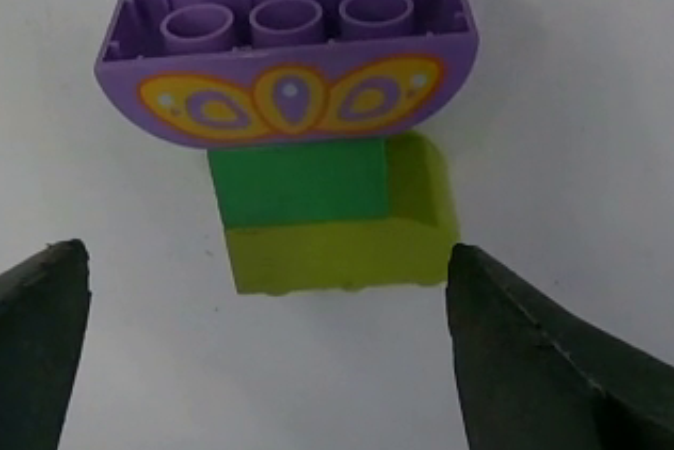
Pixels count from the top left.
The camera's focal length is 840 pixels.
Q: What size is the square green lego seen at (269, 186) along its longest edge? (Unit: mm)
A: I'd say 31 millimetres.
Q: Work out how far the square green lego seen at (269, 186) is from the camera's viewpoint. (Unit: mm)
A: It's roughly 152 millimetres from the lens.
